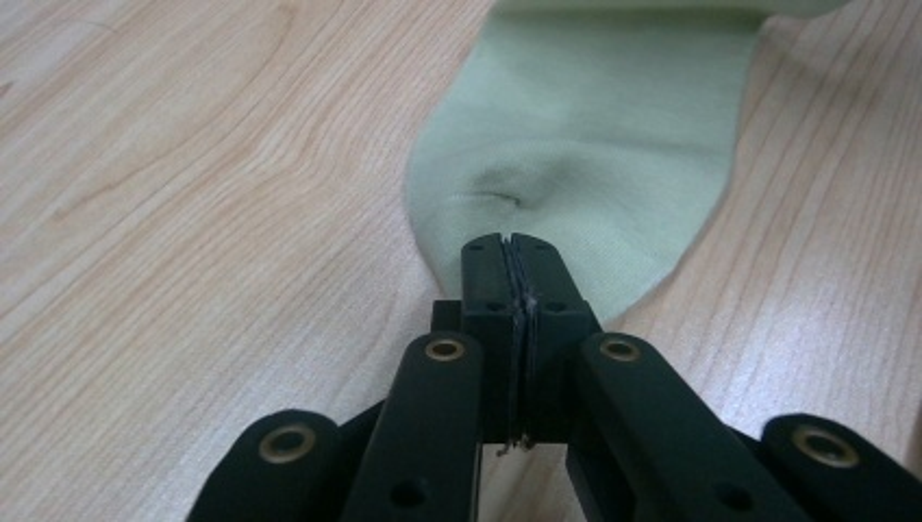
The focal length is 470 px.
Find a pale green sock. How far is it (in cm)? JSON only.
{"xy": [575, 151], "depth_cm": 11.1}
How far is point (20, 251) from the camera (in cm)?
13.0
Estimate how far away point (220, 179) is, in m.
0.135
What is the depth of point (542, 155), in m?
0.110
